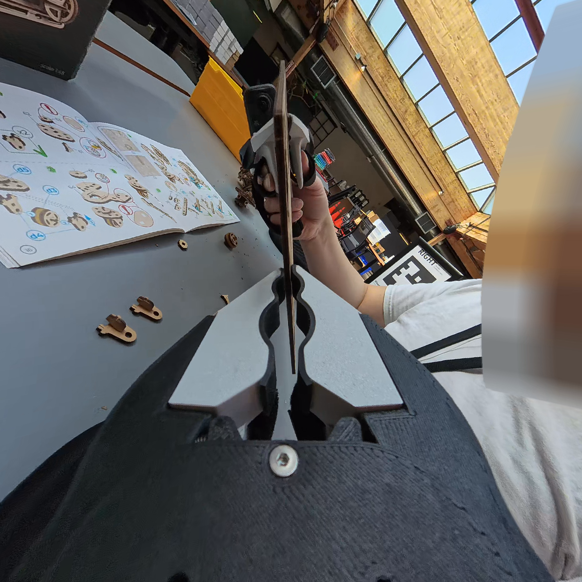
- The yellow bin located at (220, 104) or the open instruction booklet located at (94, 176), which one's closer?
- The open instruction booklet.
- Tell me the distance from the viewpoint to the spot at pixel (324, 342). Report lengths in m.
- 0.083 meters.
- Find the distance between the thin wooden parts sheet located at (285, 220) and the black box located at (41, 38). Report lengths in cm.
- 31.1 centimeters.
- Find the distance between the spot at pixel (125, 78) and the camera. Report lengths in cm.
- 38.2 centimeters.
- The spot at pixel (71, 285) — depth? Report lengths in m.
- 0.148 meters.
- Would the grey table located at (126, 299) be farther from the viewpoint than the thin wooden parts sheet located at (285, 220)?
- Yes.
